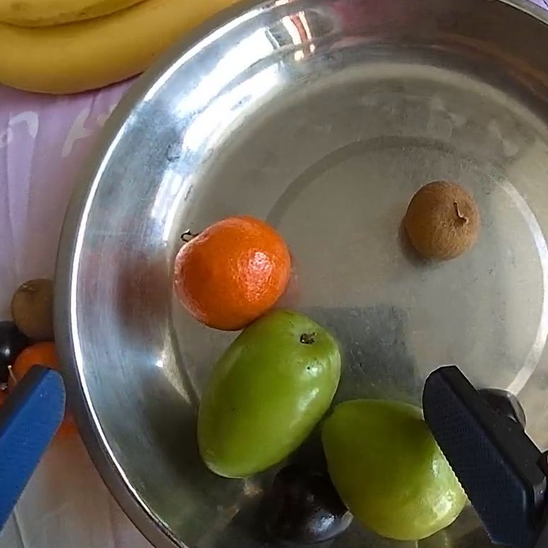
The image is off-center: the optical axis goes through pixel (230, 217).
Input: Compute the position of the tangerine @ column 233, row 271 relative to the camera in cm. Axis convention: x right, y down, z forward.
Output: (-0.2, 0.9, 12.6)
